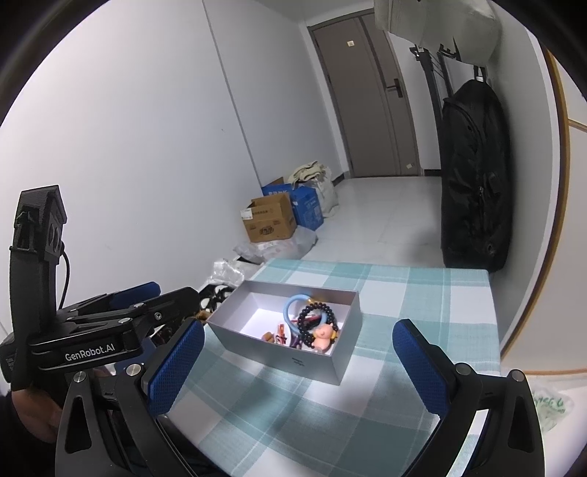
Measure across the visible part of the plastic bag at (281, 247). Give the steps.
True span ~ 44.9 cm
Opposite edges: (244, 258), (316, 237)
Span in pixels = sqrt((316 - 244)**2 + (258 - 237)**2) = 75 px
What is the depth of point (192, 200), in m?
1.067
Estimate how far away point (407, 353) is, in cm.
8.6
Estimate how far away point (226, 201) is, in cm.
124.9
